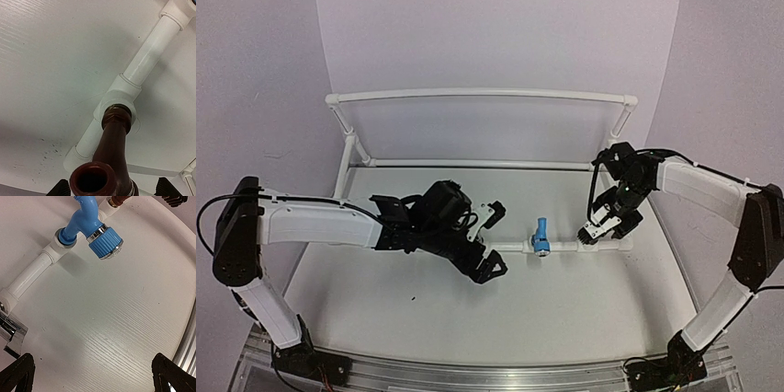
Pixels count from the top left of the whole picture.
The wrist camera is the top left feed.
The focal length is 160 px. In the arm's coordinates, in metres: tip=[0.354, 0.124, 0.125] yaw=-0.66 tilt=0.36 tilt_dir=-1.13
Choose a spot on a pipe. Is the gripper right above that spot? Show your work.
Pipe: pixel (145, 58)
Spot straight below the gripper: (116, 185)
Gap right in the image ≈ 0.071 m
Gap up in the image ≈ 0.045 m
Image right, in the arm's axes = (cos(yaw), sin(yaw)) = (cos(-0.66), sin(-0.66)) = (0.790, -0.613)
Image up, in the arm's axes = (-sin(yaw), cos(yaw)) = (0.613, 0.790)
Move = gap right × image right + gap up × image up = 0.071 × (0.790, -0.613) + 0.045 × (0.613, 0.790) = (0.084, -0.008) m
Goal = tip + move = (0.354, 0.124) + (0.084, -0.008) = (0.438, 0.116) m
Distance to move = √(0.084² + (-0.008)²) = 0.084 m
Lined up (within 0.02 m)? 0.084 ≥ 0.02, so no
